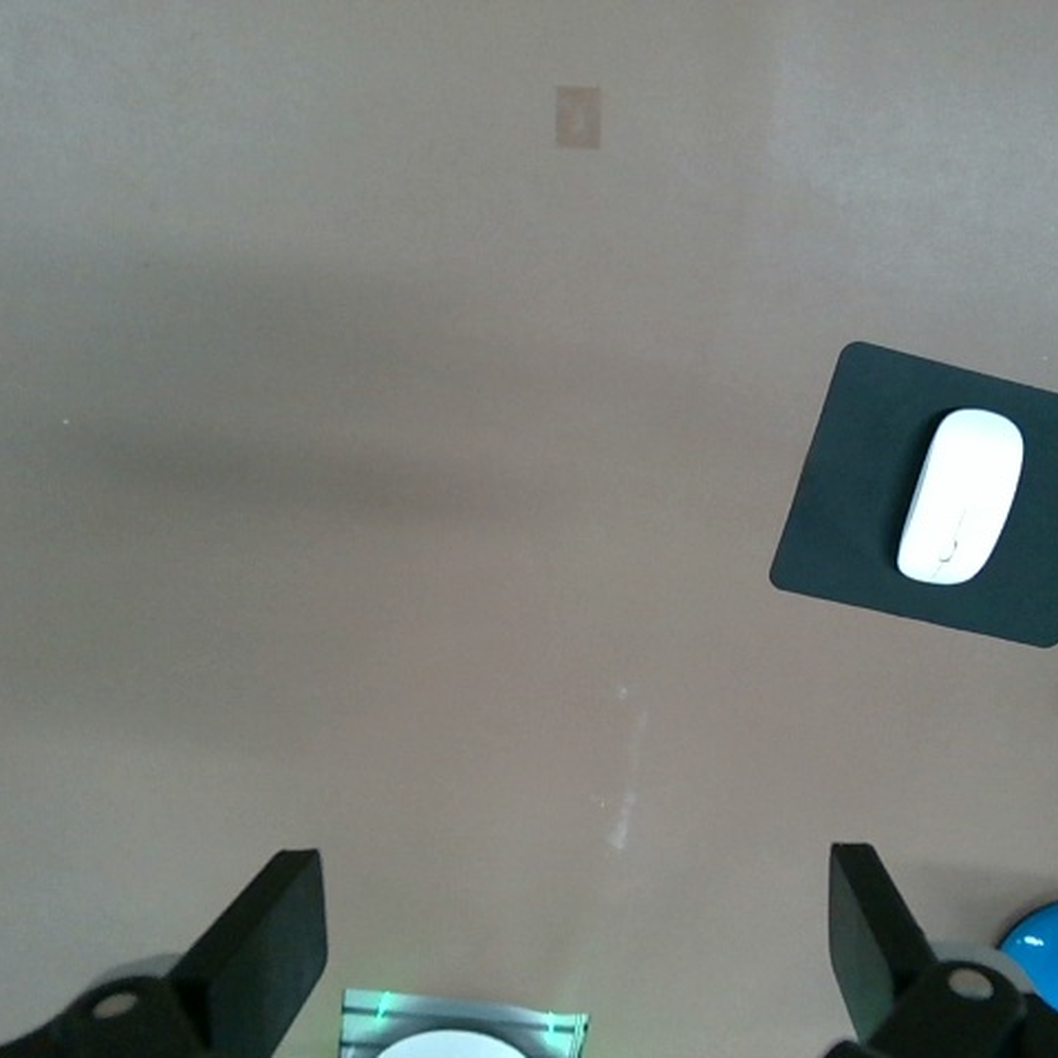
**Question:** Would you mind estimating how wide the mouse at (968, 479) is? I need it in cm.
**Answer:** Something like 5.9 cm.

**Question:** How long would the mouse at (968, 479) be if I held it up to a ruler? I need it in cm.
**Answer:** Approximately 11.0 cm.

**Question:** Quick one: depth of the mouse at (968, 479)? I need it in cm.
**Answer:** 51.0 cm.

